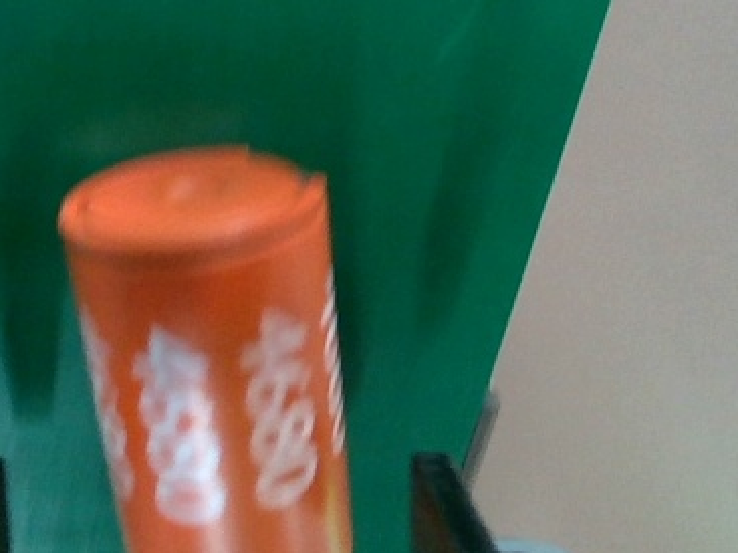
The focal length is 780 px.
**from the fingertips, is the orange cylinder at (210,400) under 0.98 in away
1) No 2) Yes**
1

